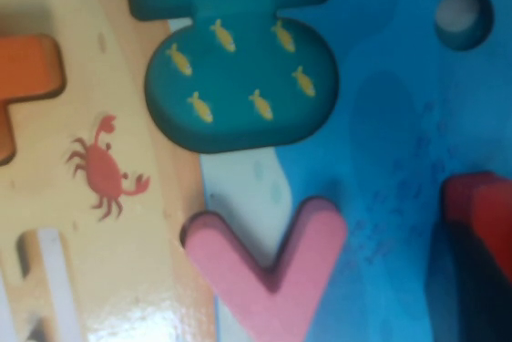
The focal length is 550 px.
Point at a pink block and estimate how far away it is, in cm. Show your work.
Position in the image: (274, 303)
Edge pixels: (186, 231), (324, 288)
Apparent size = √((324 - 186)² + (288 - 231)²) = 149 px
Real size ≈ 3.4 cm
Depth = focal length × real size / apparent size = 550 × 3.4 / 149 = 12.6 cm
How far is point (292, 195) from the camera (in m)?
0.125
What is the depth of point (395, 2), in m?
0.122
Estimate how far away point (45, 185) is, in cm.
11.8
